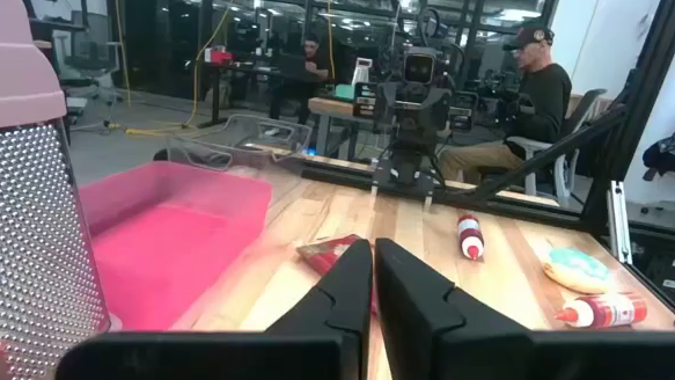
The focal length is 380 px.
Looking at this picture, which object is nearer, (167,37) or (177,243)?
(177,243)

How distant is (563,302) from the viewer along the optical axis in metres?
0.466

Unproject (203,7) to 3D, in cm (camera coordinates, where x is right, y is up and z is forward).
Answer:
(-154.5, 209.7, 429.2)

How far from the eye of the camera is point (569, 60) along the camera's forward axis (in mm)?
3599

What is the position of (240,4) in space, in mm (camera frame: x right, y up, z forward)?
(-1090, 2081, 4180)

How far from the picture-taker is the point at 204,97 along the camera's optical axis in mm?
4634

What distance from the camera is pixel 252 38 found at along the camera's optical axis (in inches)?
167.44

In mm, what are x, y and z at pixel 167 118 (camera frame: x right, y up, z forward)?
(-2055, 859, 4527)

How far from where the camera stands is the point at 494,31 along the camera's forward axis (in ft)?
12.494

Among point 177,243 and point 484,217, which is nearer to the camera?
point 177,243

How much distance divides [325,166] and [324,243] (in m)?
0.337

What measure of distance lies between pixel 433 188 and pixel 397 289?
0.700m

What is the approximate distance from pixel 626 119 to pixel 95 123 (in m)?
4.596

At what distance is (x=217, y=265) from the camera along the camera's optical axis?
0.406m

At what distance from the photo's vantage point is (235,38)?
4.302 m

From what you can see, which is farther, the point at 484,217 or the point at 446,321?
the point at 484,217

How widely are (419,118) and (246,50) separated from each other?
4.225 metres

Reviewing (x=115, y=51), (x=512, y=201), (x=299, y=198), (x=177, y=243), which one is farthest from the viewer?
(x=115, y=51)

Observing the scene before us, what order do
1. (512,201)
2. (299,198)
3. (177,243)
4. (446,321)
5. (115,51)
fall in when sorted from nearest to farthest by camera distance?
1. (446,321)
2. (177,243)
3. (299,198)
4. (512,201)
5. (115,51)

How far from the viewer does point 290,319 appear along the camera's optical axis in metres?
0.063

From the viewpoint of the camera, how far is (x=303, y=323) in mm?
60

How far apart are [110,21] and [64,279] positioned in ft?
16.477

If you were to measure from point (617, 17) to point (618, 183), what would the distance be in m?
3.712
